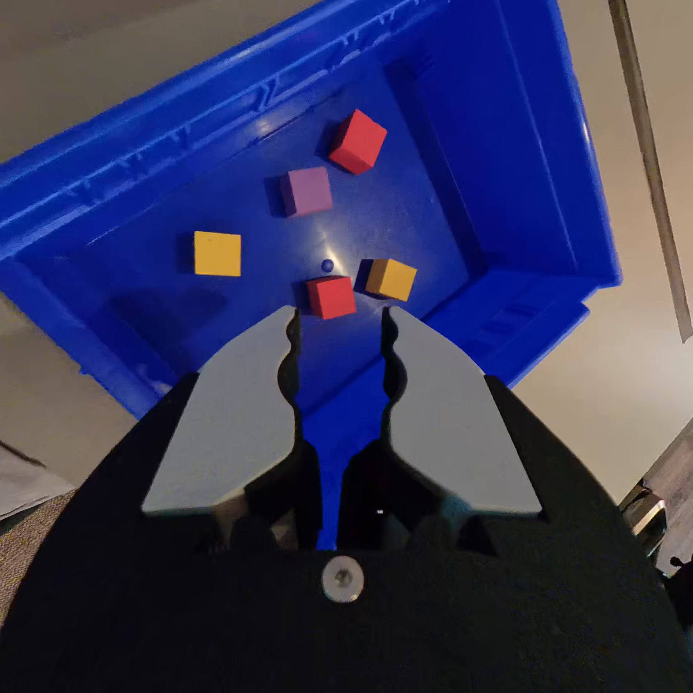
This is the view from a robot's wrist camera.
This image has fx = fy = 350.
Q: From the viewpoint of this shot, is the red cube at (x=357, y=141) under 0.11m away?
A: No.
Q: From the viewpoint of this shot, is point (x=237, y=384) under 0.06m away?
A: No.
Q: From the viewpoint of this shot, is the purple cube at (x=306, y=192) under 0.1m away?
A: No.
